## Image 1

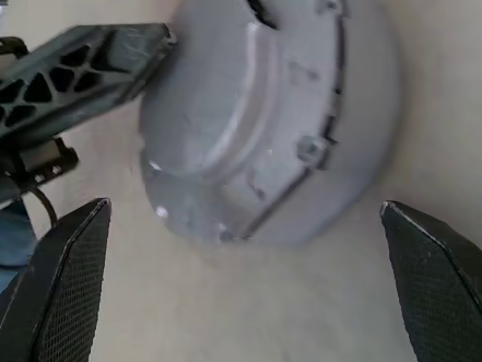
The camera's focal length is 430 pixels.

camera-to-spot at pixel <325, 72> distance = 3.7 inches
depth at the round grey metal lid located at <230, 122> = 4.0 inches
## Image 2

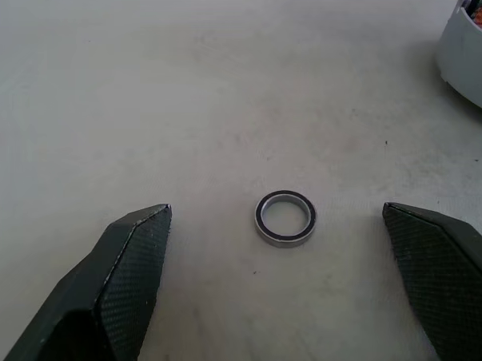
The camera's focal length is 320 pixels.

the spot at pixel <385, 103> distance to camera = 5.5 inches
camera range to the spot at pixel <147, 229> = 3.4 inches
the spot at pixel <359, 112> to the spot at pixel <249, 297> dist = 3.7 inches
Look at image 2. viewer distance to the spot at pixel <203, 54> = 6.8 inches
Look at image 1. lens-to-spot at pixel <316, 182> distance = 4.1 inches
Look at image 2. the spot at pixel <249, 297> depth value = 3.6 inches
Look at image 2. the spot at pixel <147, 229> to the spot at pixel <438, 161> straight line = 4.2 inches
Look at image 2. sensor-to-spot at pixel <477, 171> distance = 4.5 inches
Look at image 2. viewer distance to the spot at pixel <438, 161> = 4.7 inches
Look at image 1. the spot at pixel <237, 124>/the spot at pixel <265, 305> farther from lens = The spot at pixel <265, 305>
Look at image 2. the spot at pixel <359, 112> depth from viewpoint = 5.4 inches
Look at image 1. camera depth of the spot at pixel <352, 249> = 4.7 inches
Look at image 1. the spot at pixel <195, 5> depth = 5.0 inches
